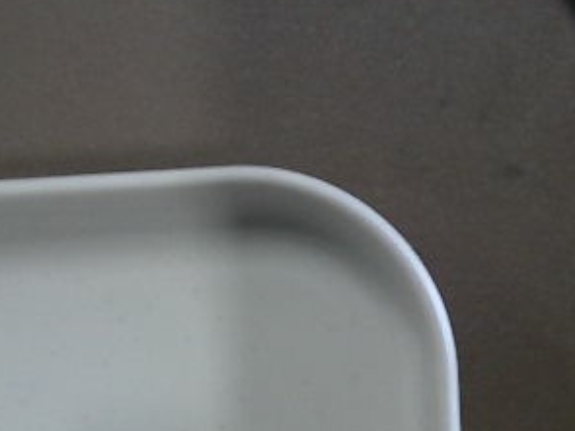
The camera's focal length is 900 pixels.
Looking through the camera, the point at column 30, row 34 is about 171 mm away.
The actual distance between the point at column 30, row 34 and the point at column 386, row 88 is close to 65 mm.
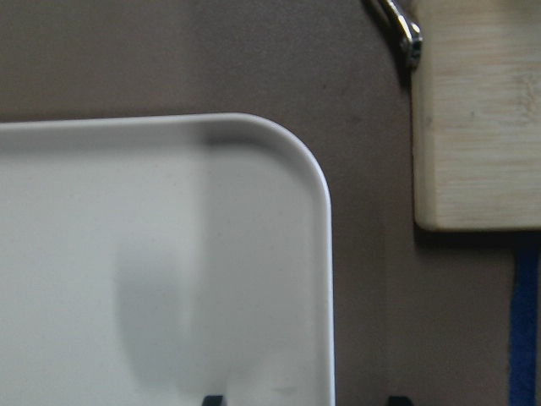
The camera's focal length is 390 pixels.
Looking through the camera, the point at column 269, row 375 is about 151 mm away.
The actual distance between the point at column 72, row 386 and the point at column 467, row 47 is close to 193 mm.
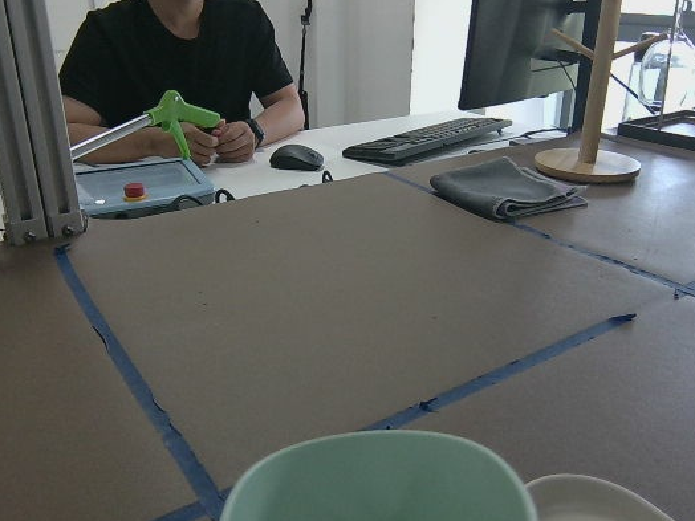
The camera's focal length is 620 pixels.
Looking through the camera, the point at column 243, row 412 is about 345 mm away.
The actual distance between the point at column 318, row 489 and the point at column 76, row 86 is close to 1301 mm.
